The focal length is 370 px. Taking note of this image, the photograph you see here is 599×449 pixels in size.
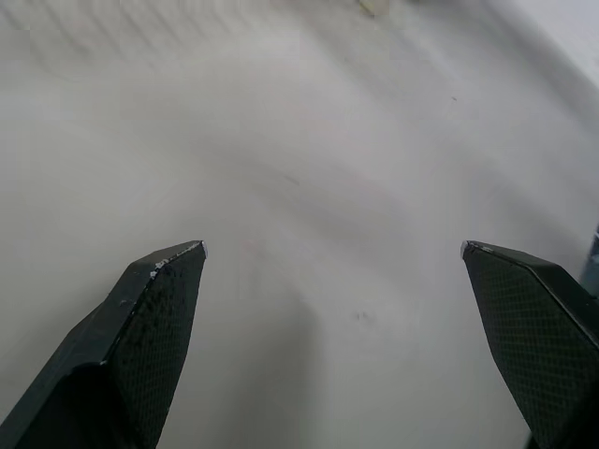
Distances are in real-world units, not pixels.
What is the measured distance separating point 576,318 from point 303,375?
2.83 inches

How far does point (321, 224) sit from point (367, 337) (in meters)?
0.04

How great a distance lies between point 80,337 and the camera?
5.8cm

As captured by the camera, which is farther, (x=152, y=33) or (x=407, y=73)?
(x=407, y=73)

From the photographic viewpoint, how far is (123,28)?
0.442ft

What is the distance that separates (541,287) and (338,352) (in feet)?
0.22

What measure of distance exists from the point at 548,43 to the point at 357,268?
0.949ft

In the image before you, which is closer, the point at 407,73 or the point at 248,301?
the point at 248,301

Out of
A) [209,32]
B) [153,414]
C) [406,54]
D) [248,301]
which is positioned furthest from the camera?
[406,54]

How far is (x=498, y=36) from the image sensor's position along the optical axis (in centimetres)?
26.7

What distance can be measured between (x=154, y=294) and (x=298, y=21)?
16.7 centimetres

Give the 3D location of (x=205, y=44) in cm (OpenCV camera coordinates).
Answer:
(-3.9, -7.4, 15.1)

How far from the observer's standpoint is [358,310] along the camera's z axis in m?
0.13

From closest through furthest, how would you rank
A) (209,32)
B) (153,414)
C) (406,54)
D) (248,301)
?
(153,414)
(248,301)
(209,32)
(406,54)

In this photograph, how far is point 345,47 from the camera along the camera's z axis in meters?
0.20

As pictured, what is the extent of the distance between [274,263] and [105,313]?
6.5 cm

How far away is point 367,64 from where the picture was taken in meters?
0.20

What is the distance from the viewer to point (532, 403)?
0.07 m

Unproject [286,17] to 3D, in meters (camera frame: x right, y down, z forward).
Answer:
(-0.007, -0.103, 0.183)

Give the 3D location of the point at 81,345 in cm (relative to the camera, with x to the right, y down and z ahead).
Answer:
(-3.4, 1.8, 5.6)

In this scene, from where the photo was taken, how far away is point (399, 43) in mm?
219

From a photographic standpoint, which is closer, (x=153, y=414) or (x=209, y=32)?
(x=153, y=414)

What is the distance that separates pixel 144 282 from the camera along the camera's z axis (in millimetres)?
66
